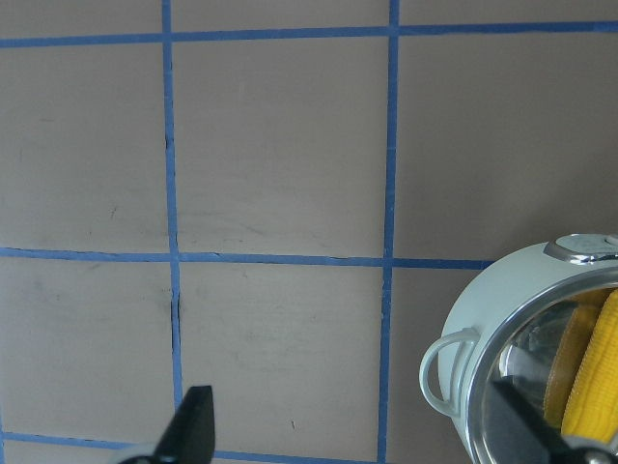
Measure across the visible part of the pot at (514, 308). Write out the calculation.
Physical size ≈ 20.3 cm
Opposite edges: (450, 417), (578, 234)
Apparent size = √((578 - 450)² + (417 - 234)²) = 223 px
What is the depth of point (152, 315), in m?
0.519
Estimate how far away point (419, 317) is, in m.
0.486
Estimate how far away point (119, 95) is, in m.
0.491
